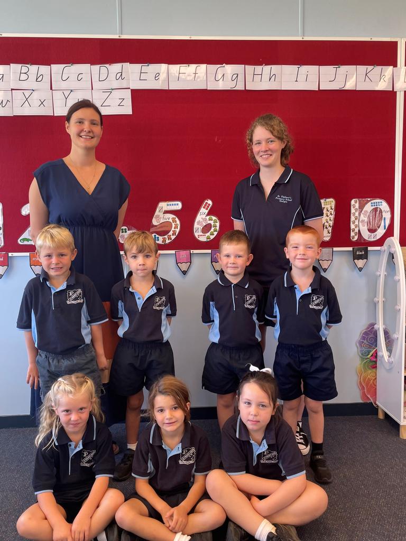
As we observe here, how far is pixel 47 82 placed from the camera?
2.45m

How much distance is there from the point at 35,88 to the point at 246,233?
1430 millimetres

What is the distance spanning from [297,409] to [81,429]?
1093 mm

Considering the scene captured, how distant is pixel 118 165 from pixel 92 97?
40 centimetres

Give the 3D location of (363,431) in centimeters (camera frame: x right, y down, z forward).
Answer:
(92, 92, 252)

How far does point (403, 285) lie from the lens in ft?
7.79

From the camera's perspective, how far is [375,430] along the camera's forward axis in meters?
2.53

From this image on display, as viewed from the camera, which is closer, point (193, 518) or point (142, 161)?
point (193, 518)

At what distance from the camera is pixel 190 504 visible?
5.37 ft

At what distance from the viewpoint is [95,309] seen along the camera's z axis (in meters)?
1.97

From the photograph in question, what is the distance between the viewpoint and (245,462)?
5.65 feet

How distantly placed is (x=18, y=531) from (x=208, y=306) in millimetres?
1177

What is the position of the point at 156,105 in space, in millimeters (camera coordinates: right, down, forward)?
(-264, -942, 2516)

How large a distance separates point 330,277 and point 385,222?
0.47 meters

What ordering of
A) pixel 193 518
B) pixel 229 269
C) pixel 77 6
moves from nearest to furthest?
pixel 193 518, pixel 229 269, pixel 77 6

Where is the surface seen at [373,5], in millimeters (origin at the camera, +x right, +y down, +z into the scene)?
(981, -1526, 2539)

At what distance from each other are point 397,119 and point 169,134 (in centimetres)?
135

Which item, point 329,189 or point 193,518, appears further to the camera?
point 329,189

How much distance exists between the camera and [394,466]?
213cm

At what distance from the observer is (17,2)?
243 cm

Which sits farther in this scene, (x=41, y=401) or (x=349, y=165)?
(x=349, y=165)

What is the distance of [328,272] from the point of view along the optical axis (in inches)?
106

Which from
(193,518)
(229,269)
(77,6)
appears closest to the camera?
(193,518)
